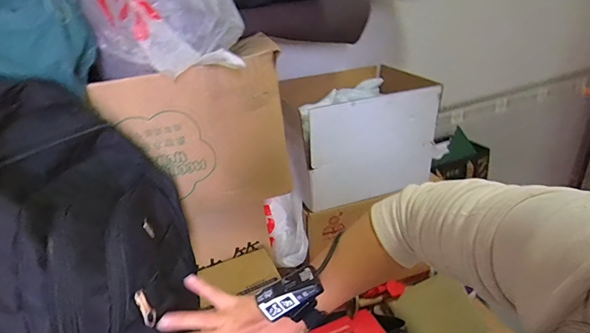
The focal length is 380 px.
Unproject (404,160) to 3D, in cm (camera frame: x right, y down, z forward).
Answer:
(27.9, -1.4, 99.0)

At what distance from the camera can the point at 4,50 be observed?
468 mm

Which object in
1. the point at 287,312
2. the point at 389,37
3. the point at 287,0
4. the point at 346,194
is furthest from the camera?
the point at 389,37

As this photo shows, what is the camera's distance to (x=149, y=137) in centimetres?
63.5

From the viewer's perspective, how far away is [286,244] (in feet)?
3.228

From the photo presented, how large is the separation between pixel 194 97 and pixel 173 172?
141 millimetres

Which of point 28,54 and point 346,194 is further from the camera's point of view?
point 346,194

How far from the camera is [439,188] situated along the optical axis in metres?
0.376

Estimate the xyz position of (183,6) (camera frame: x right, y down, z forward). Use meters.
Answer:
(-0.167, -0.240, 0.587)

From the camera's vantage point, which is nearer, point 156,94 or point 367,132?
point 156,94

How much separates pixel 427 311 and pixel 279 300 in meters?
0.778

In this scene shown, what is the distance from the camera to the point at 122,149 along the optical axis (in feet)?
1.807

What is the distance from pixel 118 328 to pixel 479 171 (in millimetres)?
1155

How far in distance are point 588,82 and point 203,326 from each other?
197.8 cm

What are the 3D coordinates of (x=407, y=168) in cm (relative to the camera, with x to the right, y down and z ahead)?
(29.2, 0.7, 100.3)

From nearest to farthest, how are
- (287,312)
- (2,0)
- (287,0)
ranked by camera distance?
(287,312) < (2,0) < (287,0)

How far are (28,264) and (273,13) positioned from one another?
711 millimetres

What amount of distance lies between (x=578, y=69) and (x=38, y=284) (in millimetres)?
1943

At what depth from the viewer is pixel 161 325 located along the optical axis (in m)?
0.426

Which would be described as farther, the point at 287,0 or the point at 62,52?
the point at 287,0

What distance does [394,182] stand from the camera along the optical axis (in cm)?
99.9

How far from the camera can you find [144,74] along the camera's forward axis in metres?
0.598

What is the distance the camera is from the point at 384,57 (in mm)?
1388
